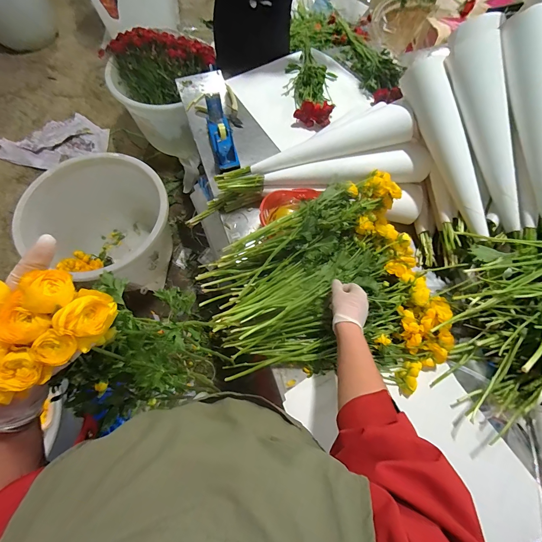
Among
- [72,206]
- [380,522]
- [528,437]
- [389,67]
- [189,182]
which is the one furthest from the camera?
[189,182]

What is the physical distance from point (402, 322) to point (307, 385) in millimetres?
244

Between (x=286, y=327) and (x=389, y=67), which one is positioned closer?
(x=286, y=327)

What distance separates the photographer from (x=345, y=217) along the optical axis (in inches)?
25.54

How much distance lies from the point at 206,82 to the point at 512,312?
1.117 meters

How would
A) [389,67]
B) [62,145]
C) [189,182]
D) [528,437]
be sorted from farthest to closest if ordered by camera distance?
1. [62,145]
2. [189,182]
3. [389,67]
4. [528,437]

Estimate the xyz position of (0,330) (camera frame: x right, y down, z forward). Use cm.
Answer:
(-18.5, 4.1, 20.5)

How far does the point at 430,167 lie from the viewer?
0.739m

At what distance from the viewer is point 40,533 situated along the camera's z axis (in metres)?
0.202

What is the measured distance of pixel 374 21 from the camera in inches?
59.39

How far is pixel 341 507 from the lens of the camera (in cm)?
22.0

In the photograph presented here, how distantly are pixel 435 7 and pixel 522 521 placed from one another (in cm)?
232.2

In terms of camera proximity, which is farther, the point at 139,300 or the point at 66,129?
the point at 66,129

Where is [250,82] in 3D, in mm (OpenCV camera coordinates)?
(-68, -621, 987)

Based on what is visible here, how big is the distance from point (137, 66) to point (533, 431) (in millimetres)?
2153

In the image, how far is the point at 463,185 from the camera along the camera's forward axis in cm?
66.9

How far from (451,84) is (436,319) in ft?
1.636

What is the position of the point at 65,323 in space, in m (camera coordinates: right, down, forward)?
(-0.142, 0.036, 0.207)

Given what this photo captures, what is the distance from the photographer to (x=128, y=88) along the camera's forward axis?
1.645 m

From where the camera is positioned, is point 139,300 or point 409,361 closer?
point 409,361

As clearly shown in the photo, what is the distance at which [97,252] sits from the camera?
1608 millimetres

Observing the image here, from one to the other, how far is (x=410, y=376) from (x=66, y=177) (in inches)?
56.74

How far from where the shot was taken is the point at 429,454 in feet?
1.116
